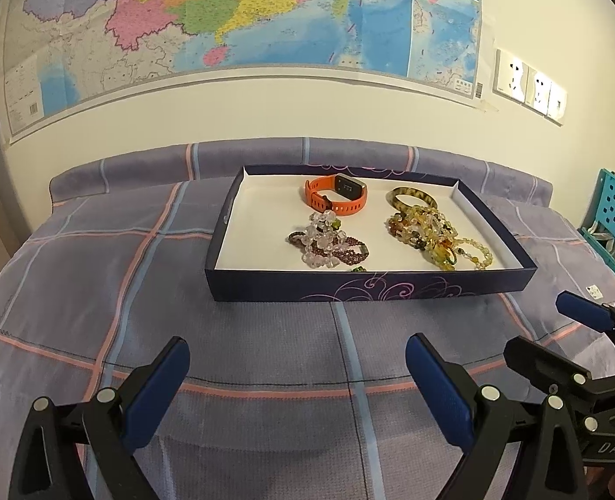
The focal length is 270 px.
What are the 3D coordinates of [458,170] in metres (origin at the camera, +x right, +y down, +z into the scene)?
(0.261, -0.138, 0.400)

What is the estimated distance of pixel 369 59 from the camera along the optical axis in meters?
0.309

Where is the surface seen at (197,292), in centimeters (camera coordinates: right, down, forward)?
(-8.4, 3.2, 19.2)

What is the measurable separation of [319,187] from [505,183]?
0.395 m

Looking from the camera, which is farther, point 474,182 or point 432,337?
point 474,182

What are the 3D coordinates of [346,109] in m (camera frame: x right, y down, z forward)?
(0.058, -0.206, 0.357)

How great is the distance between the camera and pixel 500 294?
8.12 inches

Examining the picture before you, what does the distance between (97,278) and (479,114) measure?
1.918 ft

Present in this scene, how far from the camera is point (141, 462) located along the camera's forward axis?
89mm

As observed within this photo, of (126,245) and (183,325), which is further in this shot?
(126,245)

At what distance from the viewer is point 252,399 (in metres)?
0.133

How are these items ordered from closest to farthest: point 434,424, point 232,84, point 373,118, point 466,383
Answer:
1. point 466,383
2. point 434,424
3. point 232,84
4. point 373,118

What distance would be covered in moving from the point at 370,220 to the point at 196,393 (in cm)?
23.0

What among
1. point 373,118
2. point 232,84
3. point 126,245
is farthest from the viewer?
point 373,118

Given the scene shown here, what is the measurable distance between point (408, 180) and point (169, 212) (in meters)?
0.298

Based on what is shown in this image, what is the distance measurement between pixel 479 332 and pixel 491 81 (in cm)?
42.9

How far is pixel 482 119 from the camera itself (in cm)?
36.4

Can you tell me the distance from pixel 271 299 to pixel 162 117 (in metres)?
0.334

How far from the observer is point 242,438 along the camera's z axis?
11.4cm

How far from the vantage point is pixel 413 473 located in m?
0.099

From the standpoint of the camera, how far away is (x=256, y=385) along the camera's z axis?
14.0cm

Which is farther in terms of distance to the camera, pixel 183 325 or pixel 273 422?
pixel 183 325

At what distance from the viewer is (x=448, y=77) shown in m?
0.322
